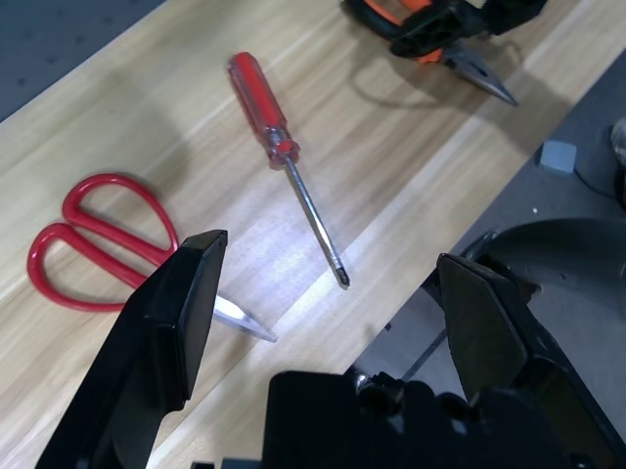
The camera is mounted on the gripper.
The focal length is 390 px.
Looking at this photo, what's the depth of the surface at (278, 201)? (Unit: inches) The surface at (278, 201) sits about 10.3 in away.
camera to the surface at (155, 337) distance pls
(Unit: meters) That's 0.078 m.
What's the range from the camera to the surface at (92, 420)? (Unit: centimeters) Looks like 6.0 cm.
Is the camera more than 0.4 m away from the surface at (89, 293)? No
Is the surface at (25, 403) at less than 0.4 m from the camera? Yes
